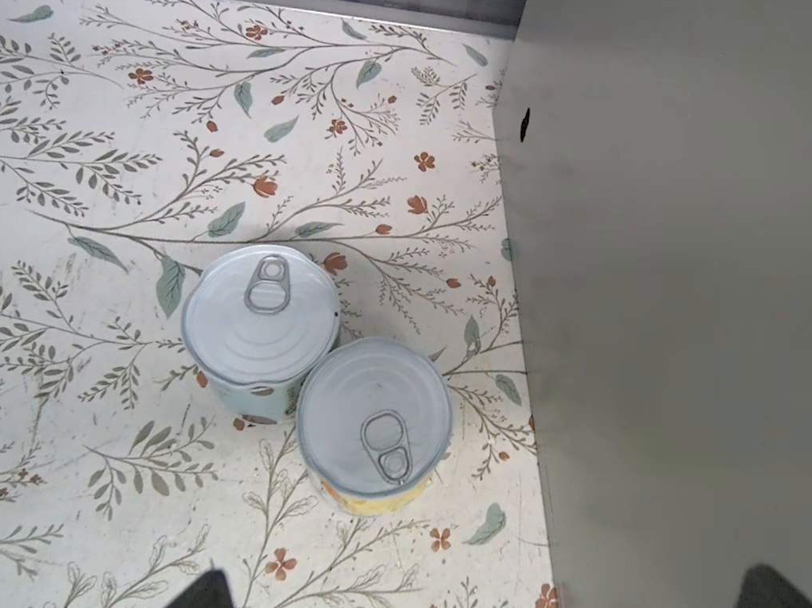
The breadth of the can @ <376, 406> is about 7 centimetres.
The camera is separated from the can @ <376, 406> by 26 centimetres.
